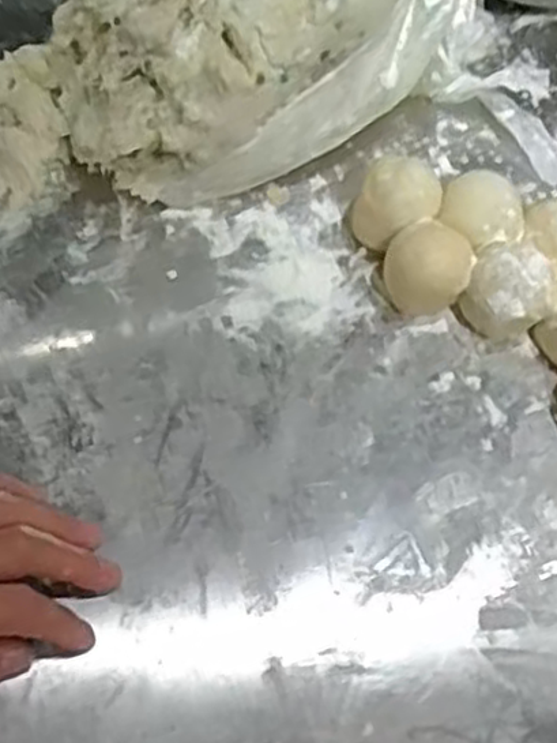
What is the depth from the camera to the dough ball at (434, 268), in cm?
47.4
